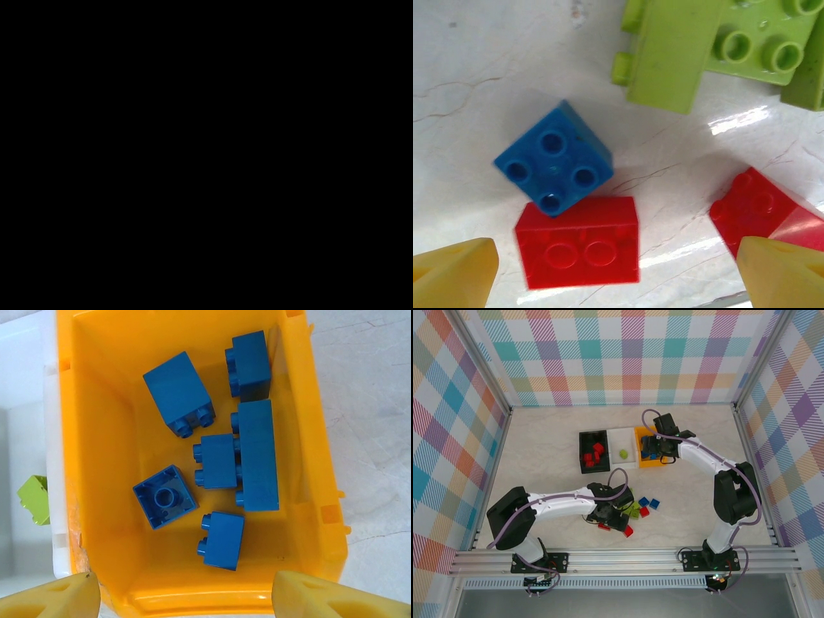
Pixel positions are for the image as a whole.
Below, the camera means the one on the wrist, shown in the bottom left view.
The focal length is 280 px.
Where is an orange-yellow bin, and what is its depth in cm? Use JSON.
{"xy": [99, 416], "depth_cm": 16.0}
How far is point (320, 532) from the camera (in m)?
0.111
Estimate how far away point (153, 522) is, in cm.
17.9
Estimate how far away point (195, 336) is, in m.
0.167
